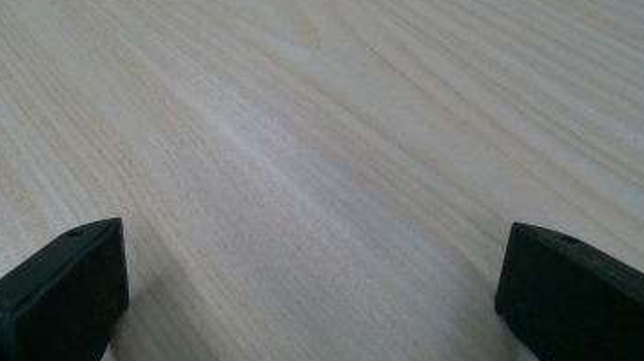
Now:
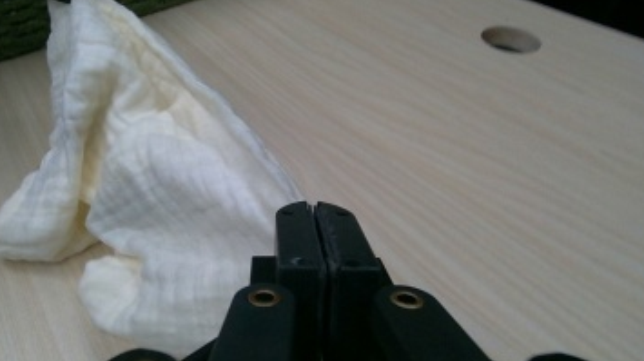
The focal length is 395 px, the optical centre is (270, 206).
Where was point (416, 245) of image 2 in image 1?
[527, 83]
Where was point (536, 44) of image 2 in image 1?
out of view
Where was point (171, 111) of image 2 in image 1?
out of view
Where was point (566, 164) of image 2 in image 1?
out of view
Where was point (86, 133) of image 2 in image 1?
out of view
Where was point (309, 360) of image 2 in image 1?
on the gripper
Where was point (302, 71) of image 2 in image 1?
out of view
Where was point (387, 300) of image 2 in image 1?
on the gripper
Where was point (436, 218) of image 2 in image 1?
[549, 43]
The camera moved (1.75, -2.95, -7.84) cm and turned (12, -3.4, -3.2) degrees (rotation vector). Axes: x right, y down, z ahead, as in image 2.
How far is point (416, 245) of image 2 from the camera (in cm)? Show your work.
Same point in image 1: (527, 83)
Lens distortion: small
Corrected for the turn = (527, 83) rotated by (-12, 3.4, 3.2) degrees = (555, 181)
Parallax in x = 555 − 416 = 139 px
Pixels from centre = 555 − 270 = 285 px
Depth = (focal length × move right − pixels from centre × move ahead) / parallax = (395 × 1.75 − 285 × (-7.84)) / 139 = (691.25 − (-2234.4)) / 139 = 2925.65 / 139 = 21.0 cm
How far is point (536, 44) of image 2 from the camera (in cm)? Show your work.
Same point in image 1: out of view, so can't triangulate
Depth ≈ 33.2 cm
